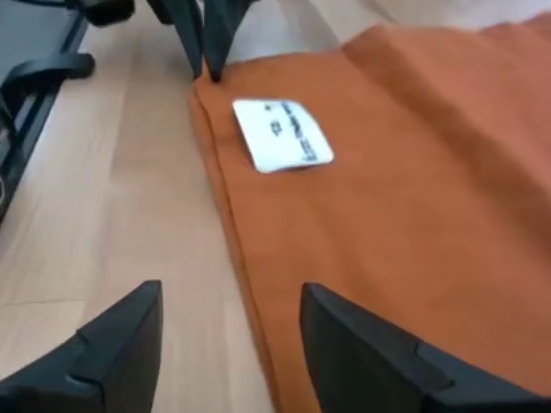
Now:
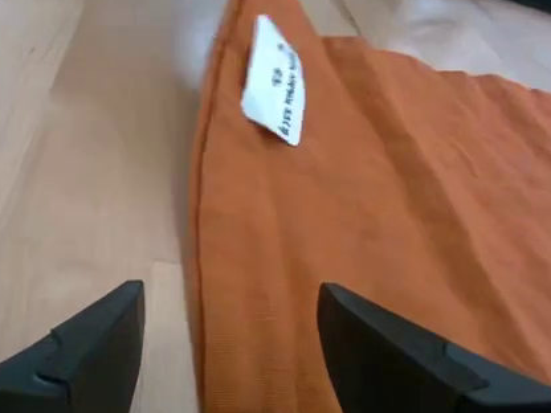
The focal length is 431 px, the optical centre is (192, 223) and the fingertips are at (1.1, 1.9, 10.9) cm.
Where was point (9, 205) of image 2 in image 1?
[92, 283]
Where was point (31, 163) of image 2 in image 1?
[104, 243]
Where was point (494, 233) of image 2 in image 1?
out of view
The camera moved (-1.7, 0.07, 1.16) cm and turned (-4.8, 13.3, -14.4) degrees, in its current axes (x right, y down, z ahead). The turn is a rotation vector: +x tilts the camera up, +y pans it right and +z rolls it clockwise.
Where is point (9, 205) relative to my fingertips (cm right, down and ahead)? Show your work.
In image 1: (92, 283)
Lens distortion: small
Without the rotation = (92, 283) rotated by (4.8, -13.3, 14.4) degrees = (-28, 208)
Parallax in x = -28 − 9 = -37 px
Pixels from centre = -28 − 192 = -220 px
Depth = (focal length × move right − pixels from centre × move ahead) ÷ parallax = (431 × (-1.7) − (-220) × 1.16) ÷ (-37) = (-732.7 − (-255.2)) ÷ (-37) = -477.5 ÷ (-37) = 12.9 cm
Right of the camera = (x − centre x) × depth ÷ focal length = (9 − 192) × 12.9 ÷ 431 = -5.5 cm
Down from the camera = (y − centre y) × depth ÷ focal length = (205 − 223) × 12.9 ÷ 431 = -0.5 cm
From the fingertips = (right, down, depth) − fingertips = (-5.5, -0.5, 12.9) − (1.1, 1.9, 10.9) = (-6.6, -2.4, 2.0) cm
Is that point where the fingertips would close? no
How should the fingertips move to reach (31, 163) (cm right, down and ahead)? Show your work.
In image 1: (104, 243)
Lens distortion: small
Without the rotation = (104, 243) rotated by (4.8, -13.3, 14.4) degrees = (-4, 170)
Parallax in x = -4 − 31 = -35 px
Pixels from centre = -4 − 192 = -196 px
Depth = (focal length × move right − pixels from centre × move ahead) ÷ parallax = (431 × (-1.7) − (-196) × 1.16) ÷ (-35) = (-732.7 − (-227.36)) ÷ (-35) = -505.34 ÷ (-35) = 14.4 cm
Right of the camera = (x − centre x) × depth ÷ focal length = (31 − 192) × 14.4 ÷ 431 = -5.4 cm
Down from the camera = (y − centre y) × depth ÷ focal length = (163 − 223) × 14.4 ÷ 431 = -2.0 cm
From the fingertips = (right, down, depth) − fingertips = (-5.4, -2.0, 14.4) − (1.1, 1.9, 10.9) = (-6.5, -3.9, 3.5) cm
Is that point where the fingertips would close? no
